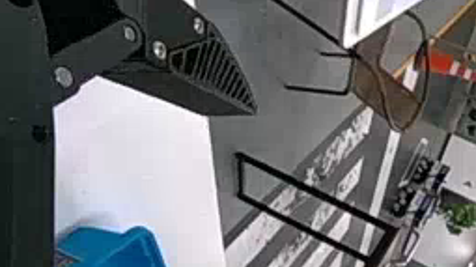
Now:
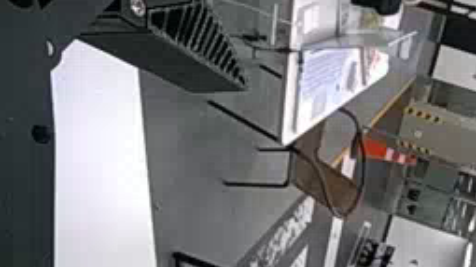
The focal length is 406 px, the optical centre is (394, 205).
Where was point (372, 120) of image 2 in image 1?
[440, 29]
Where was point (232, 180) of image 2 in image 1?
[293, 83]
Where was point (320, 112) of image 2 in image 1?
[385, 14]
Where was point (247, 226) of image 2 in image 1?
[305, 133]
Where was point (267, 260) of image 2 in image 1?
[323, 168]
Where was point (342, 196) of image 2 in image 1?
[401, 110]
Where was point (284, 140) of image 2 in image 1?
[346, 43]
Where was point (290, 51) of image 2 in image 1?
out of view
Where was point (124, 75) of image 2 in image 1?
out of view
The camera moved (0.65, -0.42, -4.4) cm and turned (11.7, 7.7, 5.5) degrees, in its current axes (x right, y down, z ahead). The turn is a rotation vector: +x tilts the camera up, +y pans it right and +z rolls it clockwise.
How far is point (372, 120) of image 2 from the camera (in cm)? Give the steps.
In image 1: (440, 29)
Lens distortion: small
Corrected for the turn = (440, 29) rotated by (-11.7, -7.7, -5.5) degrees = (372, 120)
Parallax in x = 372 - 372 = 0 px, too small to triangulate
Depth ≈ 601.1 cm
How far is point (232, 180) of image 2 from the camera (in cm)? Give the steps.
In image 1: (293, 83)
Lens distortion: small
Corrected for the turn = (293, 83) rotated by (-11.7, -7.7, -5.5) degrees = (230, 179)
Parallax in x = 230 - 232 = -2 px, too small to triangulate
Depth ≈ 240.2 cm
